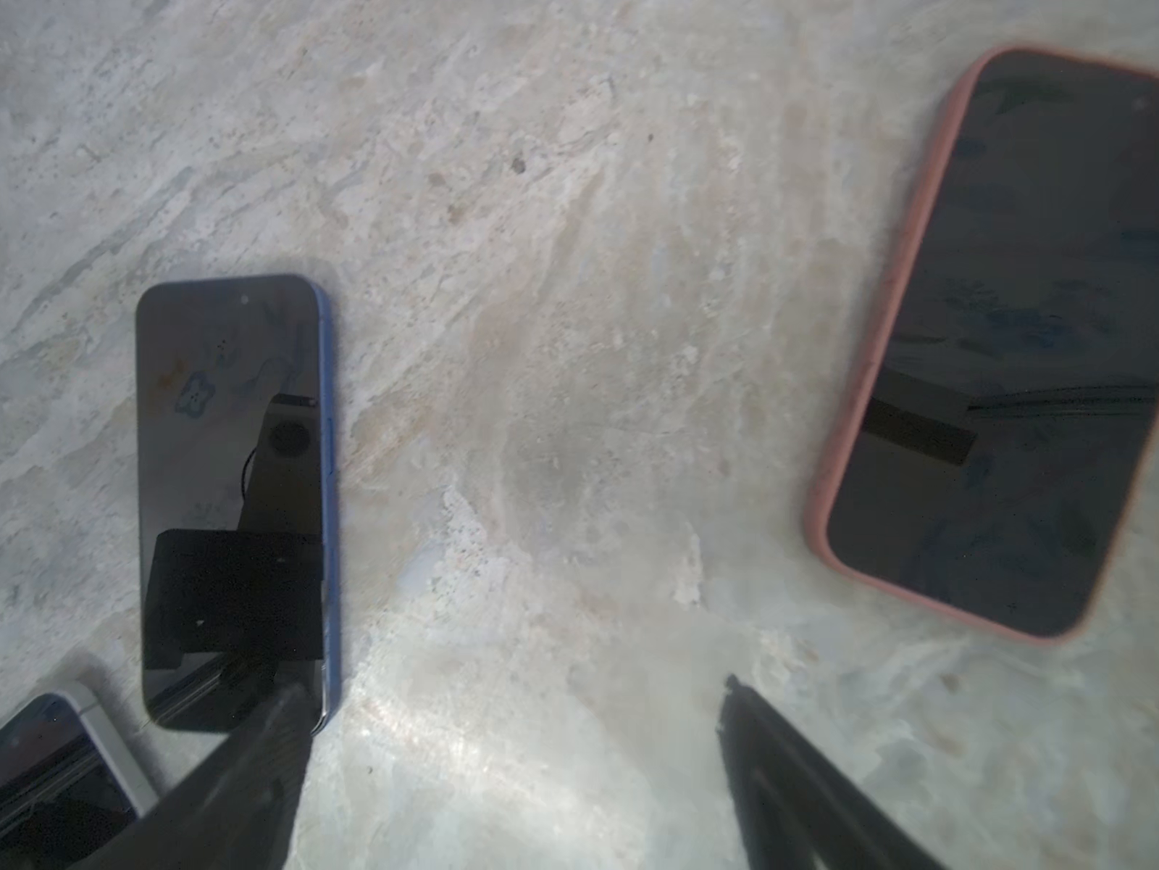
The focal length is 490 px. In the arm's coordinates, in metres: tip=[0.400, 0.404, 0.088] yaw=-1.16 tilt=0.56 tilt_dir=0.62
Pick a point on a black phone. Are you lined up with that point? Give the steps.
Black phone: at (47, 789)
Going straight down, the gripper lands at: (537, 615)
Error right in the picture ≈ -0.173 m
Error up in the picture ≈ -0.060 m
Picture right, in the arm's axes = (cos(yaw), sin(yaw)) = (cos(-1.16), sin(-1.16)) = (0.399, -0.917)
Picture up, in the arm's axes = (-sin(yaw), cos(yaw)) = (0.917, 0.399)
Move = error right · picture right + error up · picture up = -0.173 · (0.399, -0.917) + (-0.060) · (0.917, 0.399) = (-0.124, 0.135) m
Goal = tip + move = (0.400, 0.404) + (-0.124, 0.135) = (0.276, 0.539) m
Distance to move = √((-0.124)² + 0.135²) = 0.183 m
Lined up (within 0.02 m)? 0.183 ≥ 0.02, so no
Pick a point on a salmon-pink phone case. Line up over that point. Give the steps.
Salmon-pink phone case: at (931, 176)
Going straight down, the gripper lands at: (537, 615)
Error right in the picture ≈ 0.117 m
Error up in the picture ≈ 0.124 m
Picture right, in the arm's axes = (cos(yaw), sin(yaw)) = (cos(-1.16), sin(-1.16)) = (0.399, -0.917)
Picture up, in the arm's axes = (-sin(yaw), cos(yaw)) = (0.917, 0.399)
Move = error right · picture right + error up · picture up = 0.117 · (0.399, -0.917) + 0.124 · (0.917, 0.399) = (0.160, -0.058) m
Goal = tip + move = (0.400, 0.404) + (0.160, -0.058) = (0.560, 0.346) m
Distance to move = √(0.160² + (-0.058)²) = 0.170 m
Lined up to begin with (within 0.02 m)? 0.170 ≥ 0.02, so no
